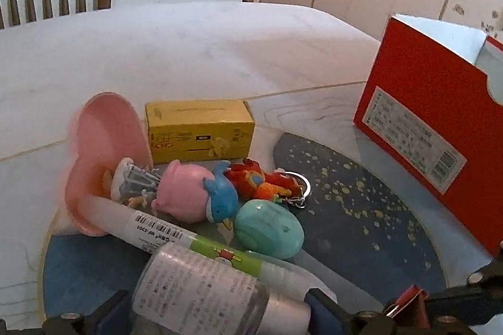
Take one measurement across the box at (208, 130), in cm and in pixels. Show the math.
True span ≈ 7.1 cm
Opposite edges: (148, 133), (253, 128)
Apparent span = sqrt((253 - 148)^2 + (133 - 128)^2) = 105 px
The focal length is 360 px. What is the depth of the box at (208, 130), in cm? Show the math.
Distance from the camera = focal length * true span / apparent span = 360 * 7.1 / 105 = 24.3 cm
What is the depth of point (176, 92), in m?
0.31
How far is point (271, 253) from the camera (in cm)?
19.1
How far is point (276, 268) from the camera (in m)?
0.17
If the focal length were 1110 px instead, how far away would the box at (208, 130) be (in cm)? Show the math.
Distance from the camera = focal length * true span / apparent span = 1110 * 7.1 / 105 = 75.1 cm
